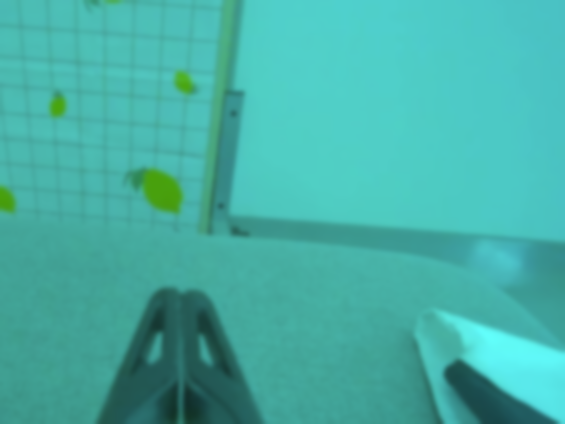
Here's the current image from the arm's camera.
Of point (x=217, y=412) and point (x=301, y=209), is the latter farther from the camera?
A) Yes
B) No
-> A
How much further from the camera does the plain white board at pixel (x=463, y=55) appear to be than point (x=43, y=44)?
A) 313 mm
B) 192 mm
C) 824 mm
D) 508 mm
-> A
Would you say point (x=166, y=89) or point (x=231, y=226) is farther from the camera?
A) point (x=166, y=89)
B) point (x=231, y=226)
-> B
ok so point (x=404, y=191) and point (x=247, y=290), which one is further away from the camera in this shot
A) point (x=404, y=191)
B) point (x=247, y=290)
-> A
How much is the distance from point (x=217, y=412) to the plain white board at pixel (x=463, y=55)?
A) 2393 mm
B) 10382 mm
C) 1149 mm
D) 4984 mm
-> C
